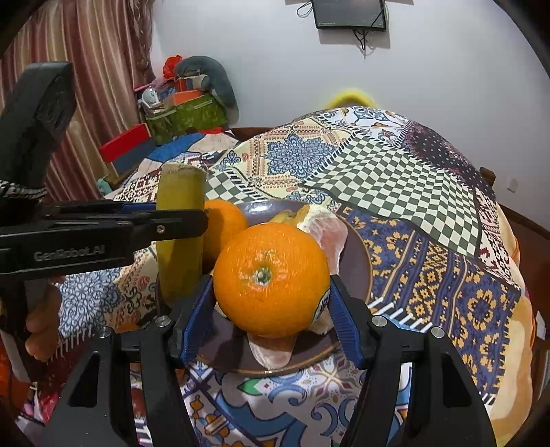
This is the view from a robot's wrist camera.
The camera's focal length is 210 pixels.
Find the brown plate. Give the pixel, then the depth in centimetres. (x=357, y=261), 16.6cm
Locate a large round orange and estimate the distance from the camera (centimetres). (x=271, y=278), 9.0cm
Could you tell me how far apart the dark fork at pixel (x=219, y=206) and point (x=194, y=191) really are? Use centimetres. This photo doesn't show any dark fork.
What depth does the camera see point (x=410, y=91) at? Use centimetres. 79.4cm
